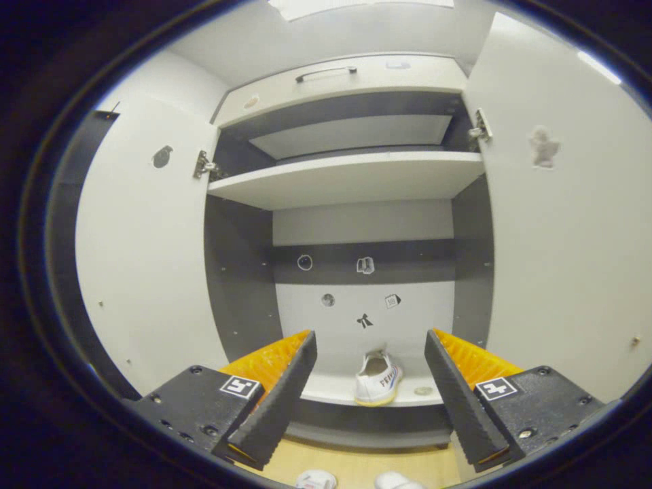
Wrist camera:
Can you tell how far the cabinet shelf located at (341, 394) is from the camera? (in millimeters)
316 mm or so.
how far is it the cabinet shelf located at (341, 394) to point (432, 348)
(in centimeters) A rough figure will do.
Best guess: 32 cm.
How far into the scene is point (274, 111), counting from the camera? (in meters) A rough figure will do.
Close to 0.32 m.
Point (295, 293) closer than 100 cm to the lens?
yep
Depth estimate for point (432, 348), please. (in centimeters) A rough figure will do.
That's 11 cm.
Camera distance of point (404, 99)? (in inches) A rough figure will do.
About 11 in from the camera.
